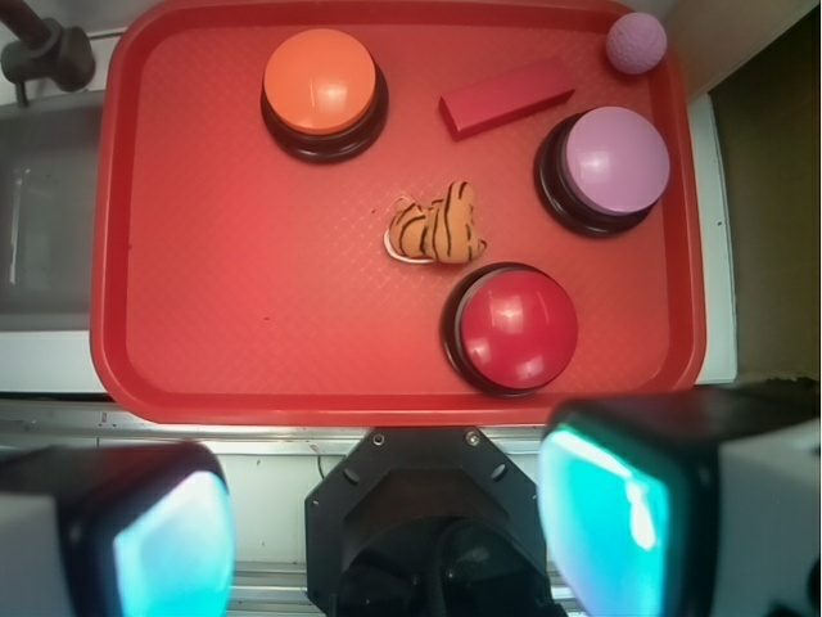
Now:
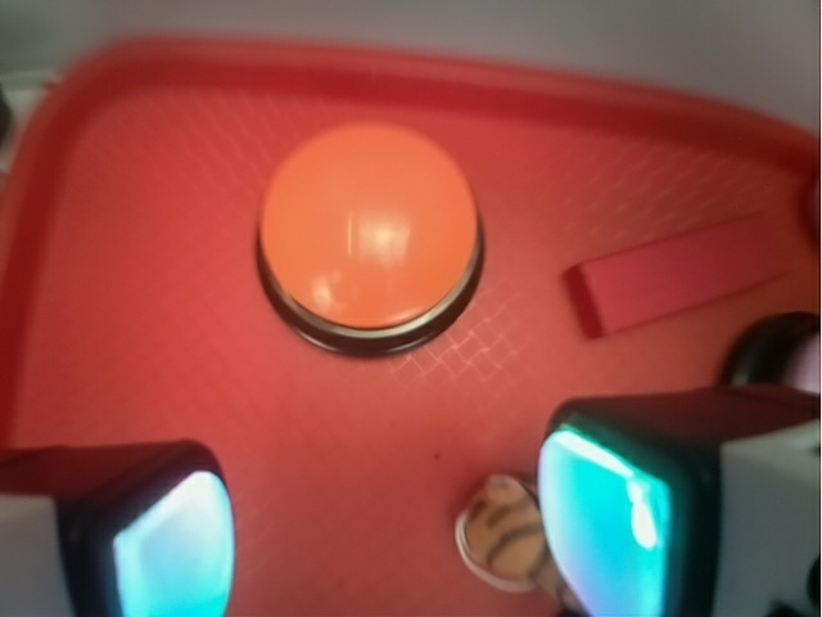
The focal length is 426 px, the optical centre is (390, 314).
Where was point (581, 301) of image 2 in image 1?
[447, 119]
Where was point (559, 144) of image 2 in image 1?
[432, 35]
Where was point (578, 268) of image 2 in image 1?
[442, 99]
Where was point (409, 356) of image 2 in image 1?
[353, 160]
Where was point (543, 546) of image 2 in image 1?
[424, 227]
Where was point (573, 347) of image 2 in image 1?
[447, 147]
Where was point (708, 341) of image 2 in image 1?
[530, 137]
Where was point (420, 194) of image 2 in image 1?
[345, 62]
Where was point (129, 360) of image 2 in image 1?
[197, 181]
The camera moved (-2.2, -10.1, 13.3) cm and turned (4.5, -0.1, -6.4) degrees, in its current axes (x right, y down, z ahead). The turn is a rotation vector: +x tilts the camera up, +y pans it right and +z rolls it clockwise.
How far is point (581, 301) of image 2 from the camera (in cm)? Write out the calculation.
Match in image 1: (447, 119)
Lens distortion: small
Without the rotation = (447, 119) rotated by (-4.5, 0.1, 6.4) degrees = (465, 165)
Disparity in y = 165 - 301 = -136 px
Pixels from centre = 165 - 314 = -149 px
Depth = (focal length · move down - pixels from centre · move ahead) / disparity = (426 · (-10.1) - (-149) · 13.3) / (-136) = (-4302.6 - (-1981.7)) / (-136) = -2320.9 / (-136) = 17.1 cm
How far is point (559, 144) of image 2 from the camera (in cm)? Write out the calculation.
Match in image 1: (432, 35)
Lens distortion: too large to triangulate
Depth by eye ≈ 18.2 cm
